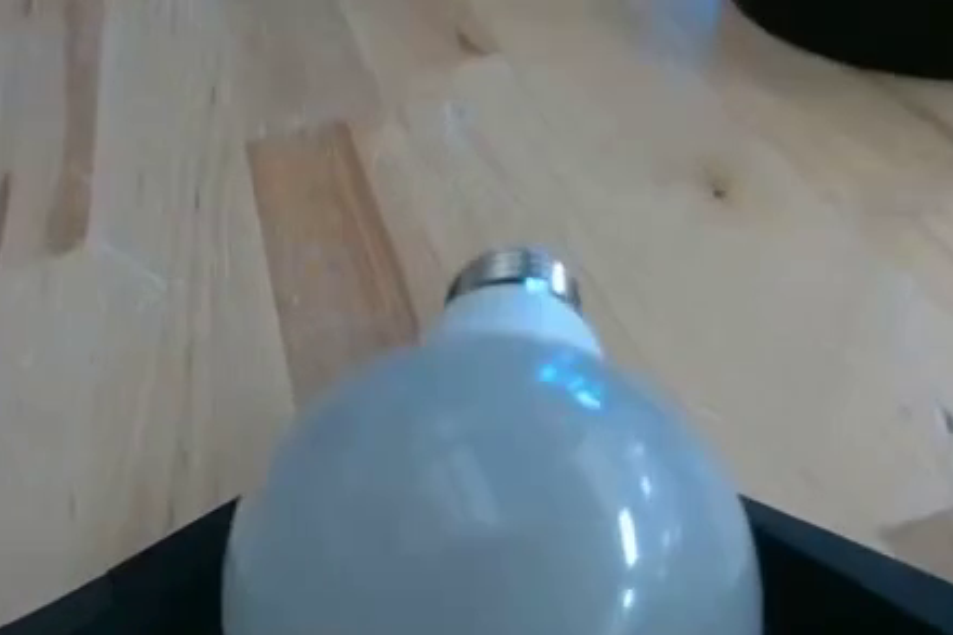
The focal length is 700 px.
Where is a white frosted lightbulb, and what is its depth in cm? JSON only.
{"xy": [492, 594], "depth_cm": 6.4}
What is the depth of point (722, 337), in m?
0.14
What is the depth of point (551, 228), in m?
0.17
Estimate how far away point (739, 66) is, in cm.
21.1
